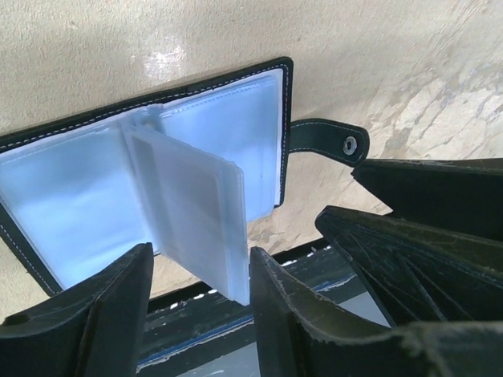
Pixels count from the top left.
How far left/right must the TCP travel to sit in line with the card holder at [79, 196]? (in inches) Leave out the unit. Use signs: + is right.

-2.3

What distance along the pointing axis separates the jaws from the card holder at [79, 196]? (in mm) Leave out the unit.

27

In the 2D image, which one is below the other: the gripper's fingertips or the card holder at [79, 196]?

the gripper's fingertips

